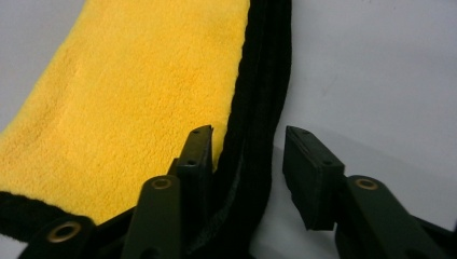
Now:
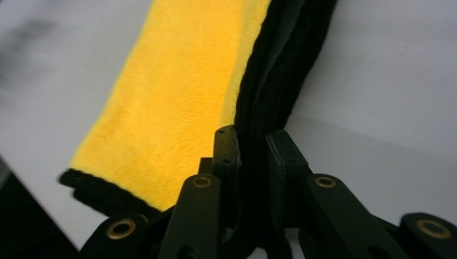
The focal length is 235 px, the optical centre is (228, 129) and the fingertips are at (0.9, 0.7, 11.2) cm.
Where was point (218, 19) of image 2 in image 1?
[167, 19]
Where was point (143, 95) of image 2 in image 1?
[78, 95]
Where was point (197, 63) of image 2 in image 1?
[143, 62]
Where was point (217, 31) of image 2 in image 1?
[165, 30]
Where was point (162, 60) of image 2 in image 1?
[102, 58]
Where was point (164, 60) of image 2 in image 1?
[104, 58]
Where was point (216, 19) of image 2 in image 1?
[164, 18]
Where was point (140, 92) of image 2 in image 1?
[74, 91]
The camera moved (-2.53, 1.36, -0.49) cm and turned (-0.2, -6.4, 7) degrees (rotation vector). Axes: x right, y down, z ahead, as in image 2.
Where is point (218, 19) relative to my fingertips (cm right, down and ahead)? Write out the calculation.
Match in image 1: (167, 19)
Lens distortion: small
Without the rotation = (167, 19) rotated by (0.2, 6.4, -7) degrees = (182, 27)
Parallax in x = 182 - 218 = -36 px
Pixels from centre = 182 - 228 = -46 px
Depth = (focal length × move right - pixels from centre × move ahead) / parallax = (235 × (-2.53) - (-46) × (-0.49)) / (-36) = (-594.55 - 22.54) / (-36) = -617.09 / (-36) = 17.1 cm
Right of the camera = (x - centre x) × depth / focal length = (218 - 228) × 17.1 / 235 = -0.7 cm
Down from the camera = (y - centre y) × depth / focal length = (19 - 129) × 17.1 / 235 = -8.0 cm
From the fingertips = (right, down, depth) - fingertips = (-0.7, -8.0, 17.1) - (0.9, 0.7, 11.2) = (-1.6, -8.7, 5.9) cm
Between the fingers? no
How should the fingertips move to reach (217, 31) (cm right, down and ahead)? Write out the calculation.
Match in image 1: (165, 30)
Lens distortion: small
Without the rotation = (165, 30) rotated by (0.2, 6.4, -7) degrees = (181, 38)
Parallax in x = 181 - 217 = -36 px
Pixels from centre = 181 - 228 = -47 px
Depth = (focal length × move right - pixels from centre × move ahead) / parallax = (235 × (-2.53) - (-47) × (-0.49)) / (-36) = (-594.55 - 23.03) / (-36) = -617.58 / (-36) = 17.2 cm
Right of the camera = (x - centre x) × depth / focal length = (217 - 228) × 17.2 / 235 = -0.8 cm
Down from the camera = (y - centre y) × depth / focal length = (31 - 129) × 17.2 / 235 = -7.2 cm
From the fingertips = (right, down, depth) - fingertips = (-0.8, -7.2, 17.2) - (0.9, 0.7, 11.2) = (-1.7, -7.9, 6.0) cm
Between the fingers? no
